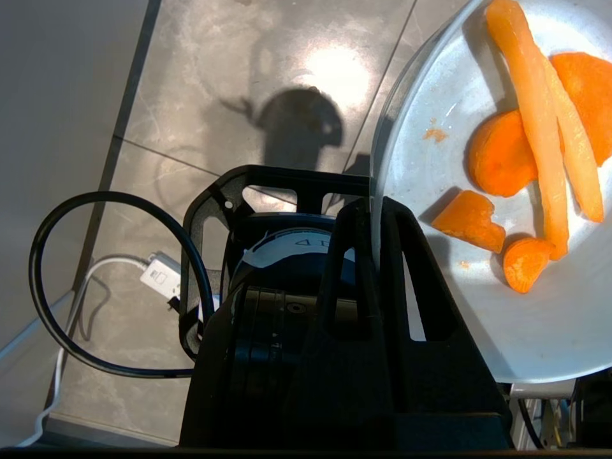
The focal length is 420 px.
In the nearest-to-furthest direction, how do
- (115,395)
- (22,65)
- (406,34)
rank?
(22,65) < (406,34) < (115,395)

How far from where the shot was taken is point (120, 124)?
0.699 m

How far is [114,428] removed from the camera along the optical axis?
864 mm

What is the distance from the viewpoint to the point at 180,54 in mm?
672

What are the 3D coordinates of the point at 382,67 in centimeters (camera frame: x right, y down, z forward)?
(12.9, -27.0, 69.1)

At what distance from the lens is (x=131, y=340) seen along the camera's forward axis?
0.806 m

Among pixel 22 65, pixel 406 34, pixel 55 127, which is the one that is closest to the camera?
pixel 22 65

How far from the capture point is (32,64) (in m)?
0.398

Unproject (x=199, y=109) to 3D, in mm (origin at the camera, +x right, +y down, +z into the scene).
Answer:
(-174, -197, 698)

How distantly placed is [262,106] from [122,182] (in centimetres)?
27.2

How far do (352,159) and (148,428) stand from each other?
68.2 centimetres

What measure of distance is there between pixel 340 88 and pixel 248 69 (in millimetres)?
151

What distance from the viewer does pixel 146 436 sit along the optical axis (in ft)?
2.869

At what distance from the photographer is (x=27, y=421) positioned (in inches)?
26.79

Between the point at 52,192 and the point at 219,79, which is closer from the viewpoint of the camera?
the point at 52,192

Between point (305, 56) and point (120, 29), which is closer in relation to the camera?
point (120, 29)

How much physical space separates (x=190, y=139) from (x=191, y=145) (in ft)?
0.034

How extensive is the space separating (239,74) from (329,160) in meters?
0.203

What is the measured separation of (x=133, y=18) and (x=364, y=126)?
1.226 ft

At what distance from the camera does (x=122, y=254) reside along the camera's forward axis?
0.758 meters

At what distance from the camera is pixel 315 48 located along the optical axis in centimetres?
67.6

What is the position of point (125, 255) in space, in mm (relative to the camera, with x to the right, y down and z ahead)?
(-317, 47, 758)

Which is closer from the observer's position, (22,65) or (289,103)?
(22,65)
